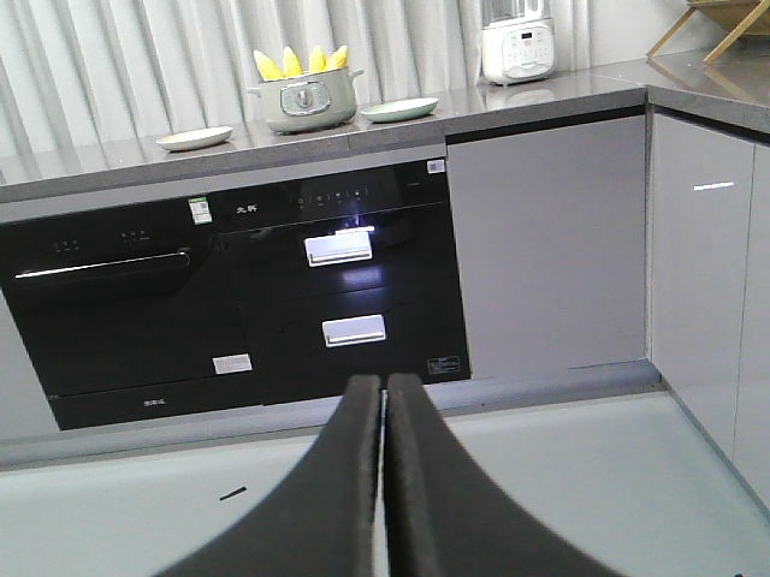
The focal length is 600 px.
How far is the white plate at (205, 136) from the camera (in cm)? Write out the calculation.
True size ~ 17.7 cm
Opposite edges: (161, 145), (232, 132)
Apparent size = sqrt((232 - 161)**2 + (145 - 132)**2) = 72 px
Distance from the camera = focal length * true size / apparent size = 600 * 17.7 / 72 = 147.5 cm
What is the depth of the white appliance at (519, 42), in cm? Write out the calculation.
True size ~ 20.5 cm
Opposite edges: (483, 42), (554, 42)
Apparent size = 554 - 483 = 71 px
Distance from the camera = focal length * true size / apparent size = 600 * 20.5 / 71 = 173.2 cm
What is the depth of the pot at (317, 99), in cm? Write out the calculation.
True size ~ 23.3 cm
Opposite edges: (262, 109), (353, 94)
Apparent size = sqrt((353 - 262)**2 + (109 - 94)**2) = 92 px
Distance from the camera = focal length * true size / apparent size = 600 * 23.3 / 92 = 152.0 cm
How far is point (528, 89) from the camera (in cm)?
161.7
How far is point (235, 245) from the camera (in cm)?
150.5
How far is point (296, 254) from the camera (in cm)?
151.4
